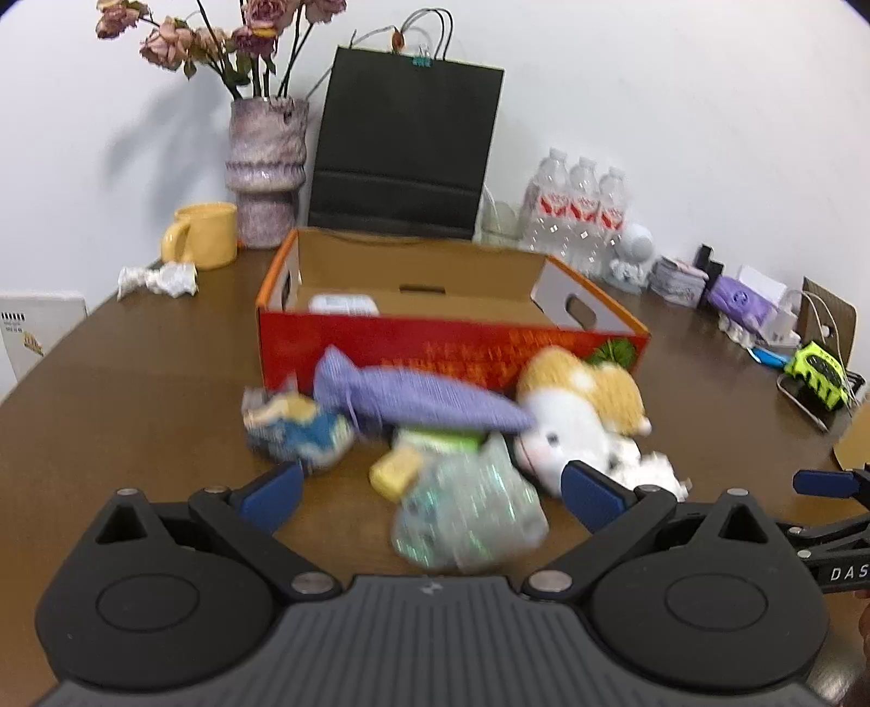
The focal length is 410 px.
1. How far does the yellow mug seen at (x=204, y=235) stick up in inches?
~3.1 inches
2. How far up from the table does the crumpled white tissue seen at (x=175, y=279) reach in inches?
~1.1 inches
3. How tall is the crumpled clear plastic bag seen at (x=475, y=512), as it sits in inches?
~2.4 inches
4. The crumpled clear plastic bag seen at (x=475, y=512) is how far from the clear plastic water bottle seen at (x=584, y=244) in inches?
~26.3 inches
